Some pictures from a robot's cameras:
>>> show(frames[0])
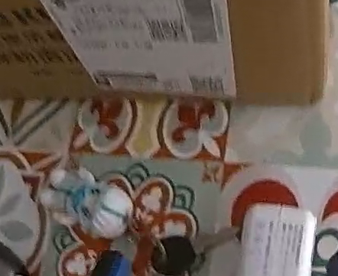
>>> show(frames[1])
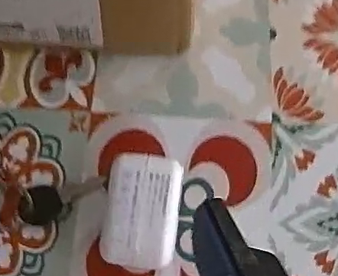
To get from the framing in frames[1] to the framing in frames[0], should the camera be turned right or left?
left

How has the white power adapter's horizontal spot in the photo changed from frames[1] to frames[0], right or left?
right

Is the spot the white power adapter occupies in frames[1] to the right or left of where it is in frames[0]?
left

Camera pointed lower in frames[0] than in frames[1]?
no

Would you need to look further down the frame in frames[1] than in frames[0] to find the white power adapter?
no

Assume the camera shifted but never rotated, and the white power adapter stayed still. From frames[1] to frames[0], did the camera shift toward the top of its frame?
yes

